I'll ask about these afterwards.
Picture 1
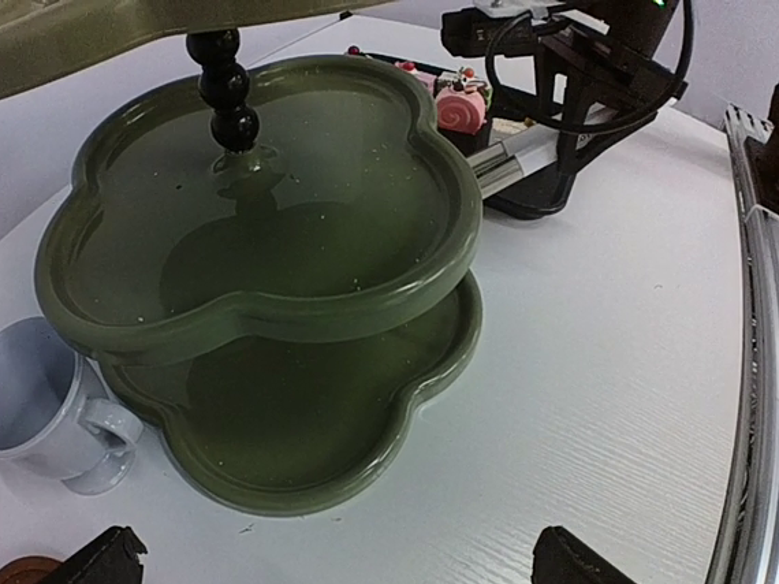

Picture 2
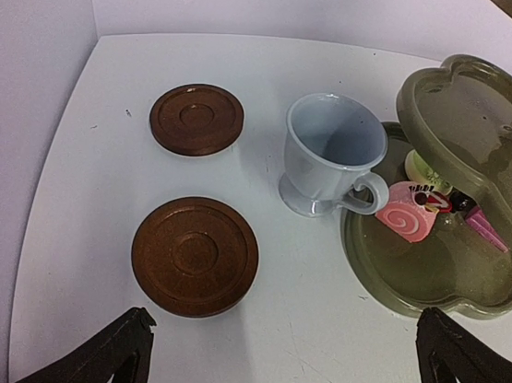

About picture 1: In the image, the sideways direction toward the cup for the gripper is left.
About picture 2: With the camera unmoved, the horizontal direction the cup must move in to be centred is left.
